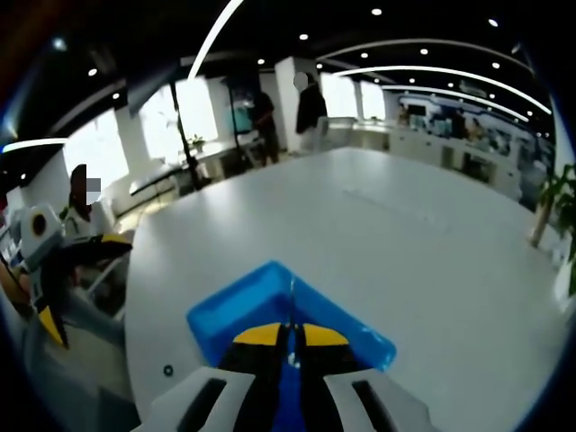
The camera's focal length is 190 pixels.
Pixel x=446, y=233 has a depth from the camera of 29.4 cm.
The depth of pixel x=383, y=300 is 21.3 cm.
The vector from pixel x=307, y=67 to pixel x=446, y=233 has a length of 391.4 cm.
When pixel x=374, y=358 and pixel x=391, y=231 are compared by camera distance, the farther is pixel x=391, y=231.
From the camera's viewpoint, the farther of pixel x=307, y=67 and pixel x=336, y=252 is pixel x=307, y=67.
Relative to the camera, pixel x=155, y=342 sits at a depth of 18.0 cm.
